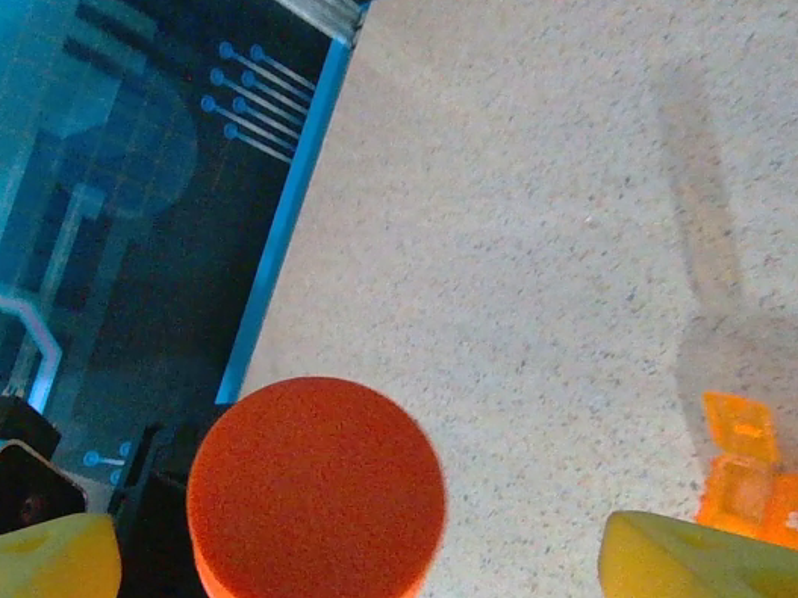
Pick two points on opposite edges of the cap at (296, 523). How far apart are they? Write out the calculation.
Physical size ≈ 4.7 cm
Edges: (188, 523), (445, 523)
Size in the image = 445 - 188 = 257 px
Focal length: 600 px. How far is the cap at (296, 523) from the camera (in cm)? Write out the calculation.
Distance from the camera = focal length × physical size / size in the image = 600 × 4.7 / 257 = 11.0 cm
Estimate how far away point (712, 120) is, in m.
0.36
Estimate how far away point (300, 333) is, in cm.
66.6
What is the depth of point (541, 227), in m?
0.44
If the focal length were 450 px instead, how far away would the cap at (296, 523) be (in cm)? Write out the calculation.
Distance from the camera = focal length × physical size / size in the image = 450 × 4.7 / 257 = 8.2 cm
